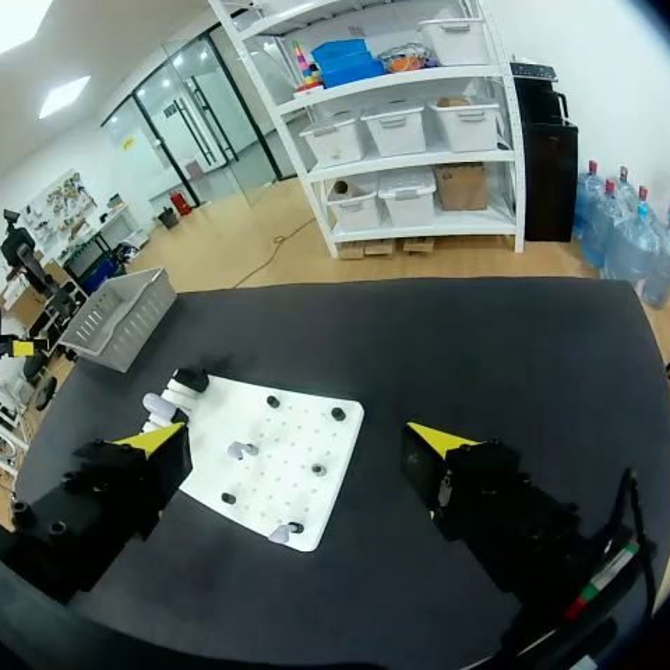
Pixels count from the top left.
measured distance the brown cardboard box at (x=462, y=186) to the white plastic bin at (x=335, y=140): 71.9 cm
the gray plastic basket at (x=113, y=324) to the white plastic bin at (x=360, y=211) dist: 136.0 cm
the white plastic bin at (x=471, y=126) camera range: 89.9 cm
